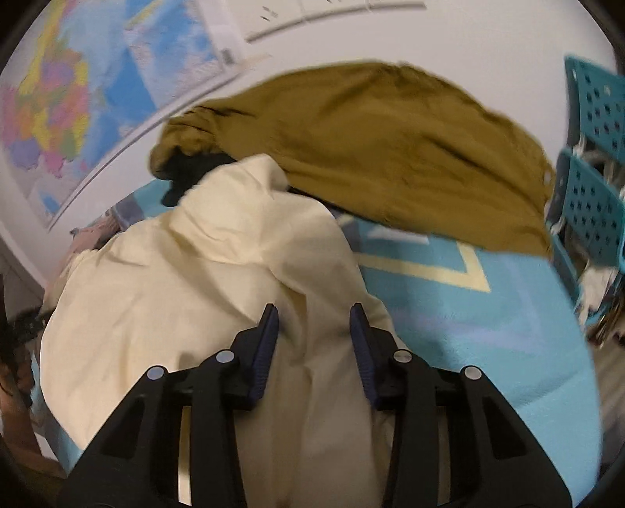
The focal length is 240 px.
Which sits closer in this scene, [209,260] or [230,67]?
[209,260]

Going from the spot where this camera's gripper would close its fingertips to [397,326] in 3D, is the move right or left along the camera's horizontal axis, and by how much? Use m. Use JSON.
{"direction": "right", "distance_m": 0.043}

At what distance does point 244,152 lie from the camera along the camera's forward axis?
195mm

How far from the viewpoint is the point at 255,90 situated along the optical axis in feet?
0.682

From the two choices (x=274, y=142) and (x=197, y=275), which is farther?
(x=274, y=142)

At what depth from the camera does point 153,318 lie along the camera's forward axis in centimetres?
12.3

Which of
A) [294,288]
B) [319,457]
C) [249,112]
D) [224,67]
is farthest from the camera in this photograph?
[224,67]

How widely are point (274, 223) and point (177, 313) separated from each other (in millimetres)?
80

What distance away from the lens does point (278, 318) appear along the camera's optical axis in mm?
115

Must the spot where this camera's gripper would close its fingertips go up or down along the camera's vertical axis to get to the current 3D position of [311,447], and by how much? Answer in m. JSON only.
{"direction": "down", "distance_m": 0.039}

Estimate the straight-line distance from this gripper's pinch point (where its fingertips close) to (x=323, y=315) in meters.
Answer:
0.019

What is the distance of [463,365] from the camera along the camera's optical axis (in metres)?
0.088

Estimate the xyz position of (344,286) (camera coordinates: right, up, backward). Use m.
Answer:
(0.016, -0.017, -0.123)

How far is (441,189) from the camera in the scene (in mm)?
139

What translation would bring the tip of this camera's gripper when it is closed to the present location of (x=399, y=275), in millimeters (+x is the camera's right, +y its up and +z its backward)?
(50, 23, -7)

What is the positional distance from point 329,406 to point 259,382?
0.033 metres

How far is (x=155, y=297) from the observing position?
0.436ft

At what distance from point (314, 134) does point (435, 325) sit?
0.149 m

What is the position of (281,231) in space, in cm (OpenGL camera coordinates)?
(-1.8, 1.2, -14.0)

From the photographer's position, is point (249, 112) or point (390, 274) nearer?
point (390, 274)

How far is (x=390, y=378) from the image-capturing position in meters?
0.070

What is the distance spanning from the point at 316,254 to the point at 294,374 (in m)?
0.063

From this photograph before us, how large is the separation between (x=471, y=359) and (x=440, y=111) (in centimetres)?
17.1

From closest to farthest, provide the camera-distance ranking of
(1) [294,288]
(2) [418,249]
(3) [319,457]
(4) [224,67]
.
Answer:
(3) [319,457] → (1) [294,288] → (2) [418,249] → (4) [224,67]

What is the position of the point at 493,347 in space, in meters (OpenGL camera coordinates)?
(0.089, -0.047, -0.087)

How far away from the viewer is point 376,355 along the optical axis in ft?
0.256

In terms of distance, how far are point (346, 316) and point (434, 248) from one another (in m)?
0.073
